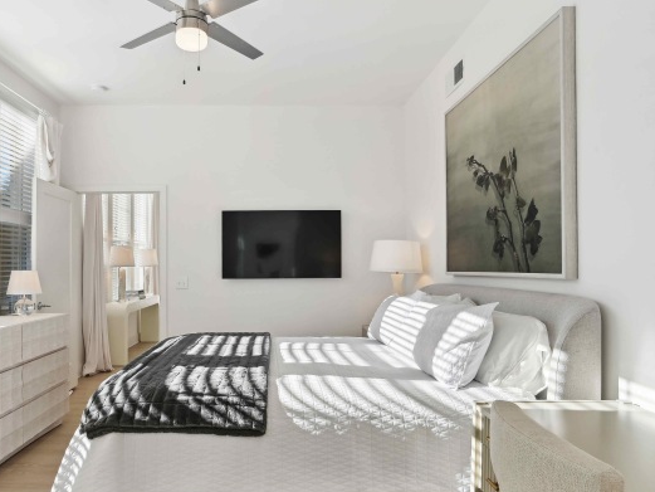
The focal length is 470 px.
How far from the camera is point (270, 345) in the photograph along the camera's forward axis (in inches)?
123

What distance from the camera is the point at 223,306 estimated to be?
477cm

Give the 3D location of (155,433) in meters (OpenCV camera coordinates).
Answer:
(-0.68, 0.74, 1.76)

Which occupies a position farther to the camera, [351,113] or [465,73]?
[351,113]

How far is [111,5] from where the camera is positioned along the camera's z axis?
2.94 m

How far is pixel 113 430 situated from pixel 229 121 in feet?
12.1

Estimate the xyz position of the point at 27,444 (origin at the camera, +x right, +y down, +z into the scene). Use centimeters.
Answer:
(-209, 138, 301)

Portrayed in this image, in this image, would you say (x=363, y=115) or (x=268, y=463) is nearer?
(x=268, y=463)

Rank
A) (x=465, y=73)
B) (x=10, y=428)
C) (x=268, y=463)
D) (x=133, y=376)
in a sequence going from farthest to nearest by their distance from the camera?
(x=465, y=73) > (x=10, y=428) > (x=133, y=376) > (x=268, y=463)

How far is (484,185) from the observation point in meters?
3.15

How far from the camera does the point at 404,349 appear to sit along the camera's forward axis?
2809 millimetres

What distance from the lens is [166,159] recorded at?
15.7ft

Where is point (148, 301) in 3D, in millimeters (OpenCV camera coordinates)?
(-2753, 854, 6971)

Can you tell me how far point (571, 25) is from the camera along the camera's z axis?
2374mm

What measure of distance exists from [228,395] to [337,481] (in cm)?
56

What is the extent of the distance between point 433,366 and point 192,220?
3.24 metres

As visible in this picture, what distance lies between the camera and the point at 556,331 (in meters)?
2.14

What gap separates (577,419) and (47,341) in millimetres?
3330

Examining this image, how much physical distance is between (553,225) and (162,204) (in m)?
3.67

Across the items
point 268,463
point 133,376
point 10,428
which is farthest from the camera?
point 10,428

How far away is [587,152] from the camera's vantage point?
7.45 ft

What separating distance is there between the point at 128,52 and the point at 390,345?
293cm

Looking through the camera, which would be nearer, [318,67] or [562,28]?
[562,28]
